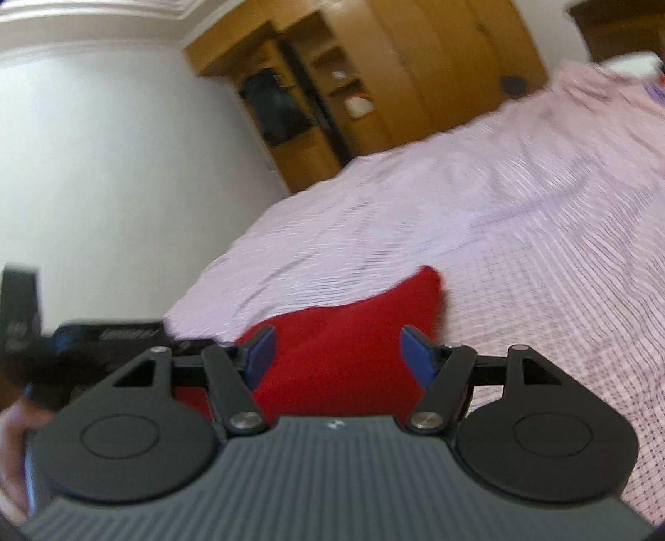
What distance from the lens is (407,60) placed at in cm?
209.2

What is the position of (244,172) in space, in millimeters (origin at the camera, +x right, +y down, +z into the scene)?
(-921, -873, 2871)

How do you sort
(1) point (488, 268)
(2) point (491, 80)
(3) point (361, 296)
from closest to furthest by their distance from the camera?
(1) point (488, 268) → (3) point (361, 296) → (2) point (491, 80)

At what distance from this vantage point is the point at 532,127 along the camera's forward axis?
2.469ft

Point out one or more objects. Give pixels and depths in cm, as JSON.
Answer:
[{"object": "white wall", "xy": [104, 167], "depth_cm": 152.4}]

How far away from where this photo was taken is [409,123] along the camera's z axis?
7.771 ft

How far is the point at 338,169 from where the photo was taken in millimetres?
2949

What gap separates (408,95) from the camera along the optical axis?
7.362ft

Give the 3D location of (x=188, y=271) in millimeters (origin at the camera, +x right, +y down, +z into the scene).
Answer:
(-1052, 72, 2001)

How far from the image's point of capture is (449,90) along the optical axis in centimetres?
212.9

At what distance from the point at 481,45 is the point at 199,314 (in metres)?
2.671

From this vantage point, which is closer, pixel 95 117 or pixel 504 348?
pixel 504 348

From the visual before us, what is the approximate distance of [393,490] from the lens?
3.9 centimetres

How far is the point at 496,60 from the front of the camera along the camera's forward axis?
188.7cm

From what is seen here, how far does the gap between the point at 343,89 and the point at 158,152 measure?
1800 millimetres

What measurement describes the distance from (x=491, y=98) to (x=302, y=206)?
6.496 ft

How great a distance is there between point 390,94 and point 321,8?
3.333ft

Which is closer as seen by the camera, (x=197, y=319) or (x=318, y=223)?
(x=197, y=319)
